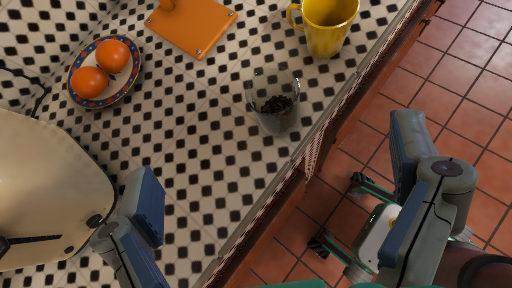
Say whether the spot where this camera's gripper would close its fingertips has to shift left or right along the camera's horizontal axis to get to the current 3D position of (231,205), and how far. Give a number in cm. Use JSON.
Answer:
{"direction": "left", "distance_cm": 4.6}

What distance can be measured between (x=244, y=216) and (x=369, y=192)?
29.96 inches

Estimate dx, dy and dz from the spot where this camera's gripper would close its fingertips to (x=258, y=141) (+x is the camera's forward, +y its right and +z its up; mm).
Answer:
(281, -1, 11)

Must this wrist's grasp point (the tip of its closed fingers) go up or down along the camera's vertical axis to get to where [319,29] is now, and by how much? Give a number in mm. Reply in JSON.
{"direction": "up", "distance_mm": 177}

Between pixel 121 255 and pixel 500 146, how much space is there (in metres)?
1.63

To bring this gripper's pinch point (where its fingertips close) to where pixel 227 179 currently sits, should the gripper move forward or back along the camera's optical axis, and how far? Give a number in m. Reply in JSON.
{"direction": "forward", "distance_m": 0.273}

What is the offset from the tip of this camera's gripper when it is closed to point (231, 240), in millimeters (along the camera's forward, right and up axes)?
(245, -44, -148)

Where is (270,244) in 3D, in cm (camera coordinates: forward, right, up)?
(122.3, 7.7, -53.0)

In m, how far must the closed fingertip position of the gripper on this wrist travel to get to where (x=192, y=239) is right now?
0.32

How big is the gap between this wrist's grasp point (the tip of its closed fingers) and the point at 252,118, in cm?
30.0

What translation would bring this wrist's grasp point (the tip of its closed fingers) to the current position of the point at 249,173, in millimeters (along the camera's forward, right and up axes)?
(269, -16, -43)

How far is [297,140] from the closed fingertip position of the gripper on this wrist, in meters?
0.28

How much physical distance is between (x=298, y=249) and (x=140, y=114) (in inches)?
41.00

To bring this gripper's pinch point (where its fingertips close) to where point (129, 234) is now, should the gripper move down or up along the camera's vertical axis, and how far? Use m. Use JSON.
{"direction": "down", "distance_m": 0.027}

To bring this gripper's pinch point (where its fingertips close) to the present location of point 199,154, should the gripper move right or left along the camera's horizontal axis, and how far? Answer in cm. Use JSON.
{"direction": "left", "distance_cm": 10.8}

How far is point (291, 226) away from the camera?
1226mm

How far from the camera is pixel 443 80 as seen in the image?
1.27 meters

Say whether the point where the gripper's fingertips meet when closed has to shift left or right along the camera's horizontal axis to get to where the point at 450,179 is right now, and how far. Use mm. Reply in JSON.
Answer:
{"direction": "right", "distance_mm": 53}

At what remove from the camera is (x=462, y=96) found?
1232mm

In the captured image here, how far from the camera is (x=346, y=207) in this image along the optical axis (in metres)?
1.20
